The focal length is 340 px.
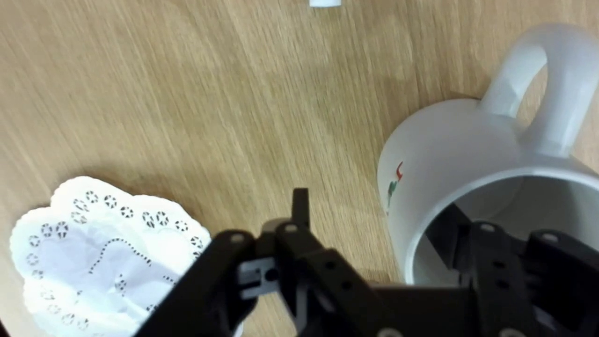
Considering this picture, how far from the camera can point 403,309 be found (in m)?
0.087

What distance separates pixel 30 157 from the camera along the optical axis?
0.273 metres

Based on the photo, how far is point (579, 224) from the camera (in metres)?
0.170

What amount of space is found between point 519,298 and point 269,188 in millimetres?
191

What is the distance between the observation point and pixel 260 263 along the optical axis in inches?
4.49

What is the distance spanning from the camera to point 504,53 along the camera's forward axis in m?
0.202

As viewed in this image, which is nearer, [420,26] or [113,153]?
[420,26]

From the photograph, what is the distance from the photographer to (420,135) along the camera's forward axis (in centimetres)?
18.7

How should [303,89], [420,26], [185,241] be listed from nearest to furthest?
[420,26] < [303,89] < [185,241]

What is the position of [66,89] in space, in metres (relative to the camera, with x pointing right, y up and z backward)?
(-0.170, 0.058, -0.247)

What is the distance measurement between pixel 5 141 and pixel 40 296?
0.145 m

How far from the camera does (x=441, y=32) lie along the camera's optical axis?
0.663 feet

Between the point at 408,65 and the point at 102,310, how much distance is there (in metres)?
0.318

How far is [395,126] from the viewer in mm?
227

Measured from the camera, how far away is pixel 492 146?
147 mm

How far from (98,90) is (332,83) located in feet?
0.542

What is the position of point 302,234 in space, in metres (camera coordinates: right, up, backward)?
(0.000, -0.023, -0.120)

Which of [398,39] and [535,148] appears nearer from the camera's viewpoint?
[535,148]

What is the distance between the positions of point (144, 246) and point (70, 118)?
0.367ft

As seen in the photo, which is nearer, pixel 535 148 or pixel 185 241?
pixel 535 148

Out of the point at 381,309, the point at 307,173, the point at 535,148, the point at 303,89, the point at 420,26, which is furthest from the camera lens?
the point at 307,173

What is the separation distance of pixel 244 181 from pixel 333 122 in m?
0.080

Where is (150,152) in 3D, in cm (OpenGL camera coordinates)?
(-11.4, 1.3, -25.7)
